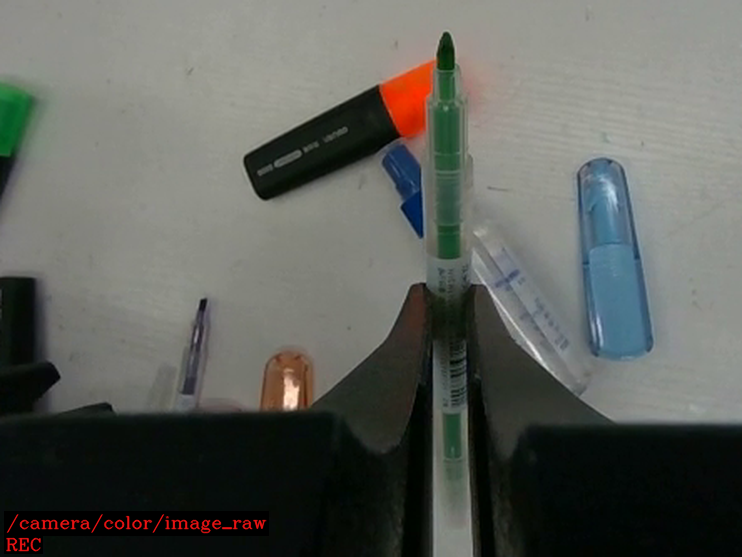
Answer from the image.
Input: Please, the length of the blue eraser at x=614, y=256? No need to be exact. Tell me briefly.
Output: Approximately 8 cm.
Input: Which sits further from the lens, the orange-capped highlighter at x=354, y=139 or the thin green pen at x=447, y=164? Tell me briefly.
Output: That's the orange-capped highlighter.
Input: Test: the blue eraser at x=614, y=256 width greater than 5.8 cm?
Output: No
